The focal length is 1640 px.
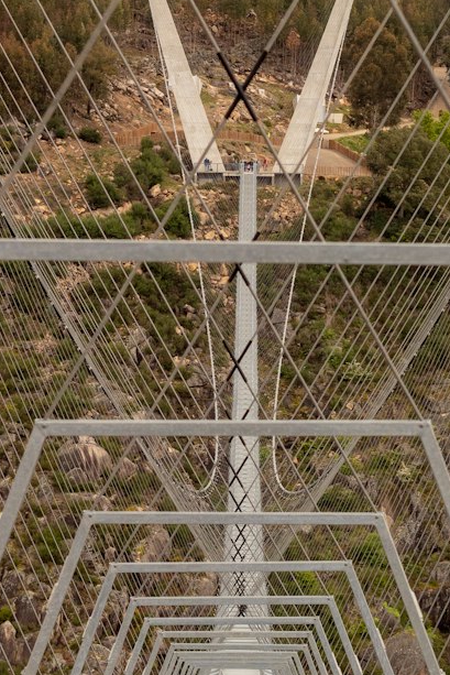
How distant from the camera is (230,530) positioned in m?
50.7

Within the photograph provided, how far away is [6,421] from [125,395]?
310cm

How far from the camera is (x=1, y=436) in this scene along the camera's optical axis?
155 ft

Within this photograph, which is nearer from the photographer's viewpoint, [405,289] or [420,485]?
[420,485]

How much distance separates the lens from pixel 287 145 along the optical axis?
238 feet

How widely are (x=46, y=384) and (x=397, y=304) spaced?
31213 millimetres

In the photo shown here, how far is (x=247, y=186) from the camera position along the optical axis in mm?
68665

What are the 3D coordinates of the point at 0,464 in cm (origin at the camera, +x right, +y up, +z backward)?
(-680, -383, -4977)

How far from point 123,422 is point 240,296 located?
3666 cm

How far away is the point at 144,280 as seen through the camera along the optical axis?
234 ft

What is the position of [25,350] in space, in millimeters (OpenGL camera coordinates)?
(-4739, -314, -39088)

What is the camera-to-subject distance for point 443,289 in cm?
2066

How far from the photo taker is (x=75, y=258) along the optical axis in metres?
9.53

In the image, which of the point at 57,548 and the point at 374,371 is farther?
the point at 374,371

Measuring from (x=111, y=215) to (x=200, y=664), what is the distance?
87.9 ft

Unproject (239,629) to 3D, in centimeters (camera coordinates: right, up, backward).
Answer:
(44, -889, -5006)

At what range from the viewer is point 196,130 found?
2716 inches

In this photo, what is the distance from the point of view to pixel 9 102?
7314cm

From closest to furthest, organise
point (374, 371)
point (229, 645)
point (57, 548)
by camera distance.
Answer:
point (229, 645) → point (57, 548) → point (374, 371)

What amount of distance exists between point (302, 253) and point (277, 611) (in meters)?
62.2

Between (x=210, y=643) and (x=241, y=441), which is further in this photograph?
(x=241, y=441)

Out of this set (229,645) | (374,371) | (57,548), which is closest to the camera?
(229,645)

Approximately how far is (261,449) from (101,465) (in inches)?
620
